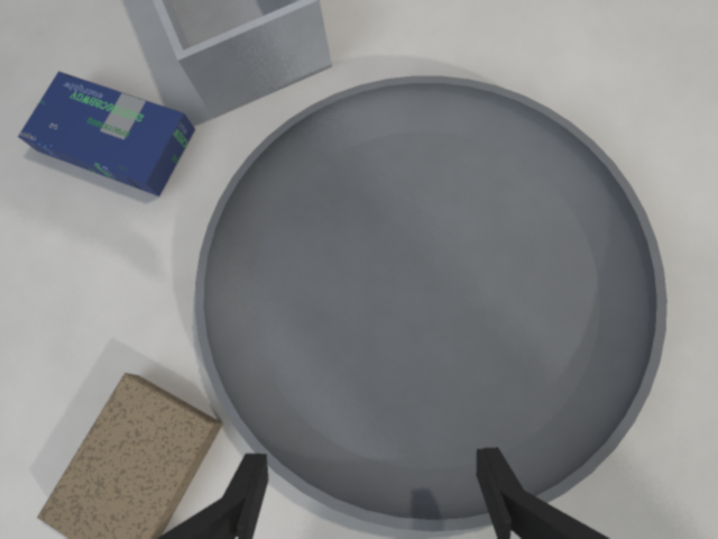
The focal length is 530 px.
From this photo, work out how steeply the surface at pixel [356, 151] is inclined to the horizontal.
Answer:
1°
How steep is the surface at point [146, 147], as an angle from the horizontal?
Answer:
0°
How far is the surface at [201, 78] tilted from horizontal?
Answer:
90°
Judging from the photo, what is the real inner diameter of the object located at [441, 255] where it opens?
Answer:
189 mm
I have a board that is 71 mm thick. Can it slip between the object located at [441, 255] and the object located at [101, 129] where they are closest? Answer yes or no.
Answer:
no
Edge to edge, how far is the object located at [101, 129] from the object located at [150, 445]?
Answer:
87 mm
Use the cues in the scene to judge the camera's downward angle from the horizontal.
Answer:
73°
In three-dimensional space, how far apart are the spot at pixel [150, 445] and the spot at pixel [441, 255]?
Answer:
148 mm
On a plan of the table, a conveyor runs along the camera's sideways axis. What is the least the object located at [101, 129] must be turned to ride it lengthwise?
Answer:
22°
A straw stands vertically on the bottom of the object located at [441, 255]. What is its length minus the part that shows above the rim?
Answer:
16 mm
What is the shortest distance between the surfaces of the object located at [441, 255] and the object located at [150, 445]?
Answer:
9 mm
